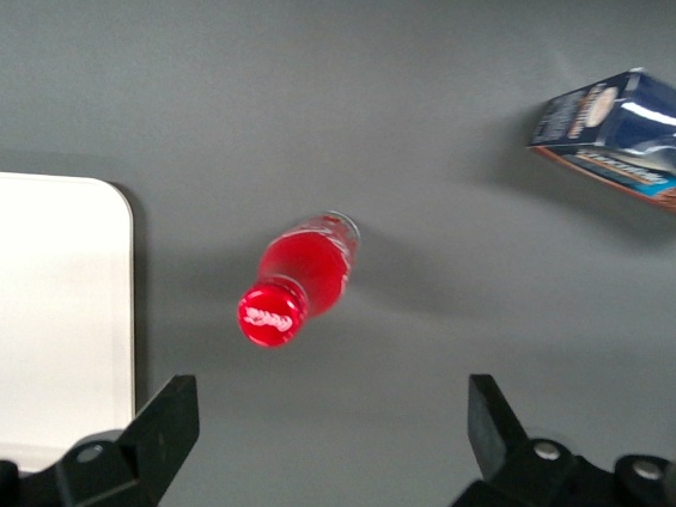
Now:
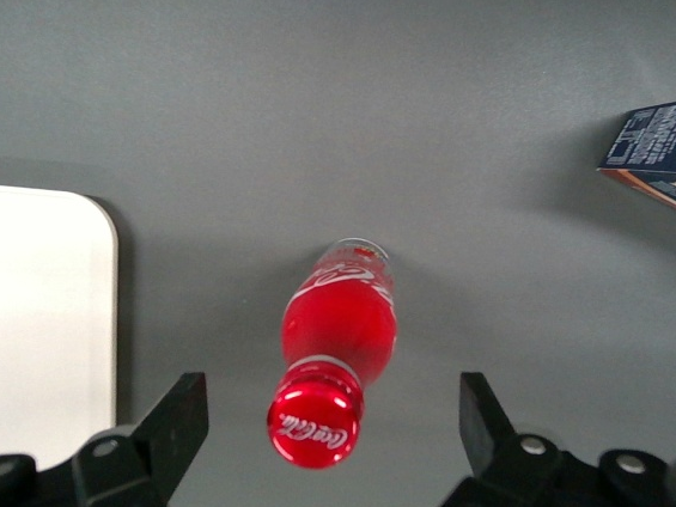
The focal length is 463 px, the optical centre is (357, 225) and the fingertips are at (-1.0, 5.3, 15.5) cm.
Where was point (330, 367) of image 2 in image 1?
[285, 281]
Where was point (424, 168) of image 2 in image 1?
[383, 151]
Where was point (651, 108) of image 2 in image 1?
[564, 95]
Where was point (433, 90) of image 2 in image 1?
[388, 86]
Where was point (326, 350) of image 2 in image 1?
[285, 274]
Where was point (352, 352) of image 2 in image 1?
[306, 278]
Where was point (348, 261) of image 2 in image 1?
[313, 222]
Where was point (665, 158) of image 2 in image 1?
[564, 134]
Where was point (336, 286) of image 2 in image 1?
[299, 235]
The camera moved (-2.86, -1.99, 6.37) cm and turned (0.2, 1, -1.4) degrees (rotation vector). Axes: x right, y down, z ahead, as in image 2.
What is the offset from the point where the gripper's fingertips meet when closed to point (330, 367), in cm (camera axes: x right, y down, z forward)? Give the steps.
Same point in image 1: (285, 281)
Lens distortion: small
Corrected for the turn = (285, 281) rotated by (-0.2, -1, 1.4) degrees = (275, 281)
Disparity in y = 281 - 367 = -86 px
Pixels from centre = 281 - 225 = 56 px
Depth = (focal length * move down - pixels from centre * move ahead) / disparity = (463 * (-1.99) - 56 * 6.37) / (-86) = (-921.37 - 356.72) / (-86) = -1278.09 / (-86) = 14.9 cm
Right of the camera = (x - centre x) * depth / focal length = (330 - 357) * 14.9 / 463 = -0.9 cm
Down from the camera = (y - centre y) * depth / focal length = (367 - 225) * 14.9 / 463 = 4.6 cm
From the fingertips = (right, down, depth) - fingertips = (-0.9, 4.6, 14.9) - (-1.0, 5.3, 15.5) = (0.1, -0.7, -0.6) cm
Would the fingertips close on that exact spot? yes
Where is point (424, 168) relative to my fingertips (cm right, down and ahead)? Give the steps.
Same point in image 1: (383, 151)
Lens distortion: small
Corrected for the turn = (383, 151) rotated by (-0.2, -1, 1.4) degrees = (377, 153)
Disparity in x = 377 - 424 = -47 px
Pixels from centre = 377 - 357 = 20 px
Depth = (focal length * move right - pixels from centre * move ahead) / disparity = (463 * (-2.86) - 20 * 6.37) / (-47) = (-1324.18 - 127.4) / (-47) = -1451.58 / (-47) = 30.9 cm
Right of the camera = (x - centre x) * depth / focal length = (424 - 357) * 30.9 / 463 = 4.5 cm
Down from the camera = (y - centre y) * depth / focal length = (168 - 225) * 30.9 / 463 = -3.8 cm
From the fingertips = (right, down, depth) - fingertips = (4.5, -3.8, 30.9) - (-1.0, 5.3, 15.5) = (5.5, -9.1, 15.4) cm
Would the fingertips close on that exact spot? no
